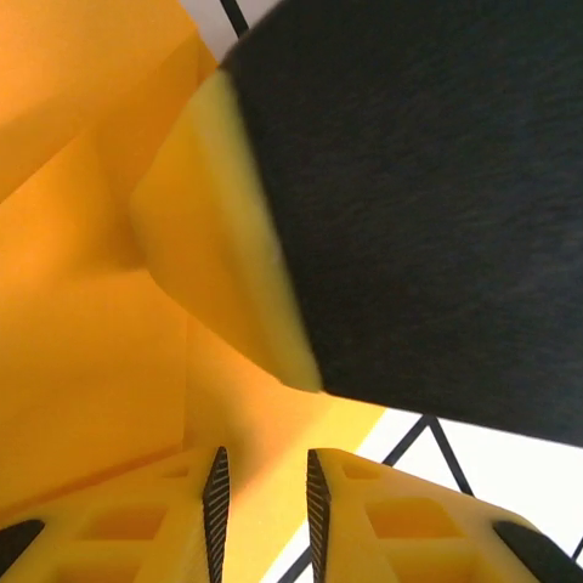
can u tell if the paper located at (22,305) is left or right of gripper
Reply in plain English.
I'm going with left.
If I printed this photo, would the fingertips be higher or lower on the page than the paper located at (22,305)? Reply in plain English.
The fingertips are lower in the photo.
